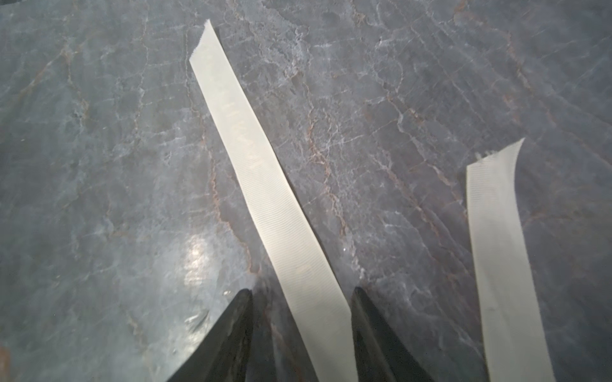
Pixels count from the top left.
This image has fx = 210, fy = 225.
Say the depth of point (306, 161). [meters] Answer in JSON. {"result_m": 0.123}
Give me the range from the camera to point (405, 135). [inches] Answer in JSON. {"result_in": 4.9}
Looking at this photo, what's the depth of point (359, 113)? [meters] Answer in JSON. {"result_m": 0.131}
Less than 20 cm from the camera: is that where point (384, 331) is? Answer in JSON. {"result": true}
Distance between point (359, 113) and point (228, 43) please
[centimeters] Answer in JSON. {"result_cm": 10.7}
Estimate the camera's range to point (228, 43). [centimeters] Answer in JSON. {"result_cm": 15.6}
